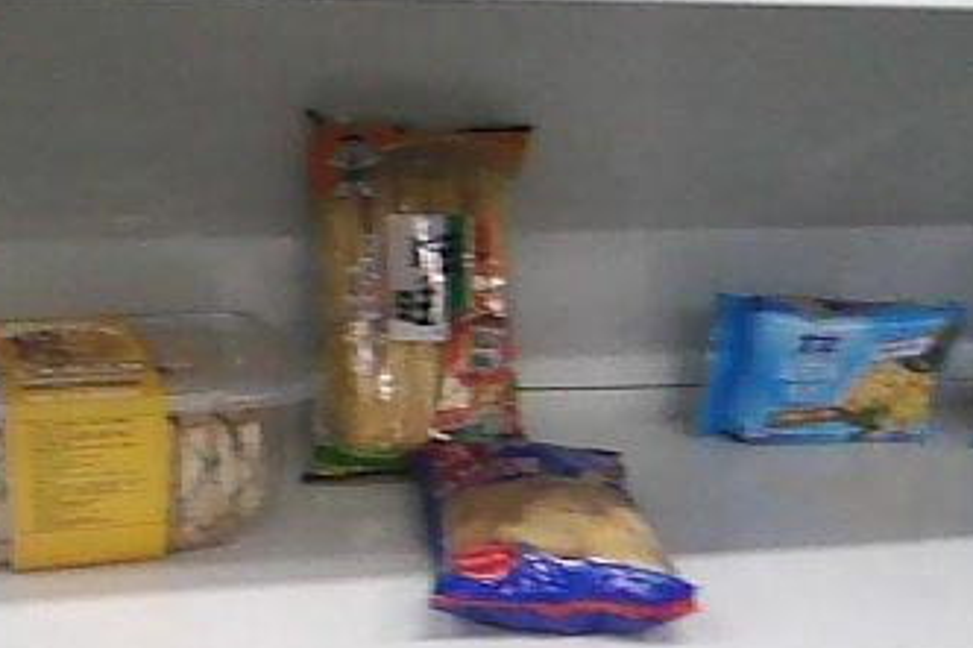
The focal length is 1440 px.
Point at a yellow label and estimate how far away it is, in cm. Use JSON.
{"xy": [83, 400], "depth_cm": 64.7}
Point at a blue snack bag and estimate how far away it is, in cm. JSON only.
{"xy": [807, 367], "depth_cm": 86.6}
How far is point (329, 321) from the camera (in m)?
0.817
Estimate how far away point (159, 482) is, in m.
0.677
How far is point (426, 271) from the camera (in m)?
0.806
